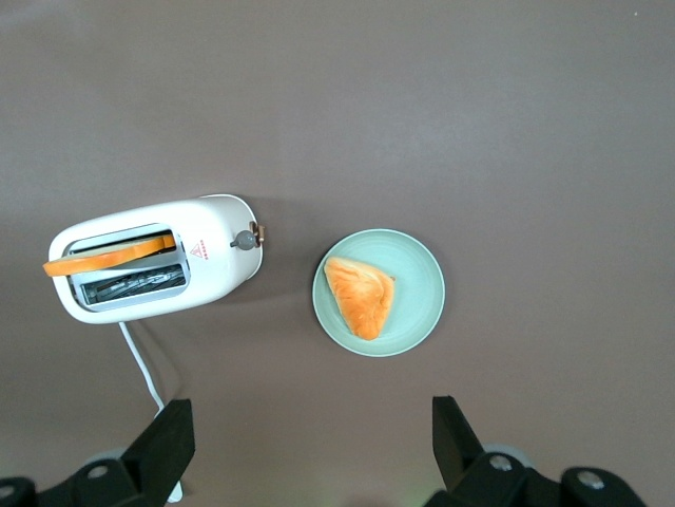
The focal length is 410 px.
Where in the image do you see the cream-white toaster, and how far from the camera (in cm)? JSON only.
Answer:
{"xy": [215, 260], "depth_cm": 47.5}

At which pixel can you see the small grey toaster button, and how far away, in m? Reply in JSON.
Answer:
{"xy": [244, 240], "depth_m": 0.490}

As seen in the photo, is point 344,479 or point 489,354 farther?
point 344,479

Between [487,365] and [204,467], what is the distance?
51.2 centimetres

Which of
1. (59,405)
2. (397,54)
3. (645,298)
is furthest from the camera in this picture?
(59,405)

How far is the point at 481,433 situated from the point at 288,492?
1.135 ft

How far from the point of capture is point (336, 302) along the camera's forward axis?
63.7cm

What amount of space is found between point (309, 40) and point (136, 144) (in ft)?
0.993

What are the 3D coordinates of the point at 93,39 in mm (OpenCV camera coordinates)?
(-367, -317, 594)

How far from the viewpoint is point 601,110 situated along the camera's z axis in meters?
0.586

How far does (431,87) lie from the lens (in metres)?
0.589

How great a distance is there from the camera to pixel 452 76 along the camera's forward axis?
1.920ft

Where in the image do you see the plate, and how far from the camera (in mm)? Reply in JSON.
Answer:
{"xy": [421, 302], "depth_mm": 633}

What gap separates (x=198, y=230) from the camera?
1.540 ft

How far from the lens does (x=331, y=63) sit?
588mm

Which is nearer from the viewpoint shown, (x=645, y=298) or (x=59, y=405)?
(x=645, y=298)

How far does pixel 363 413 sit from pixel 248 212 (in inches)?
14.79

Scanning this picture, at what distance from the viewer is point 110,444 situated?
697 millimetres

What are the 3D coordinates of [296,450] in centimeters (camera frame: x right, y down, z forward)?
(-7.7, 33.3, 68.7)

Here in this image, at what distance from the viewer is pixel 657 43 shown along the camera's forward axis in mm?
569
